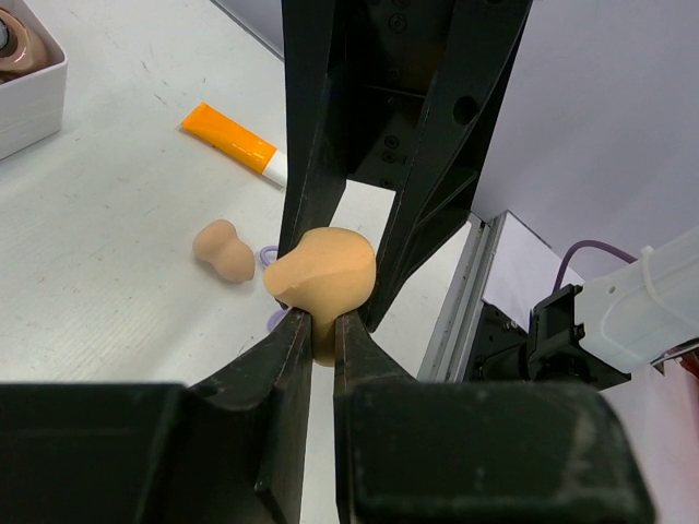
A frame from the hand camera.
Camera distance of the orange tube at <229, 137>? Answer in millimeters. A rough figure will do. ~423 millimeters
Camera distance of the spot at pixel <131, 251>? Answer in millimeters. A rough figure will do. ~338 millimeters
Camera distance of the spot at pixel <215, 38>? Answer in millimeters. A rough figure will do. ~506 millimeters
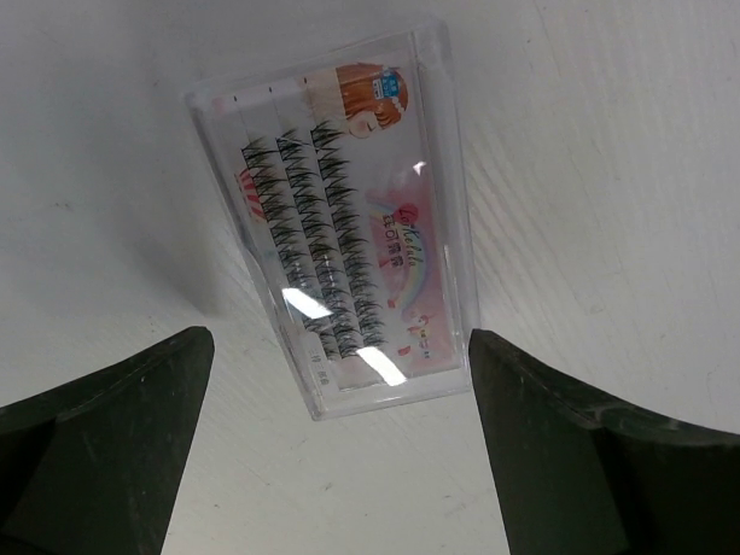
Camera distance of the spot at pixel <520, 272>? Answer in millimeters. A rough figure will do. ~158 millimeters
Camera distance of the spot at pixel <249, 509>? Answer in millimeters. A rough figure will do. ~216 millimeters
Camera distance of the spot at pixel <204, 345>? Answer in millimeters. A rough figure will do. ~142 millimeters
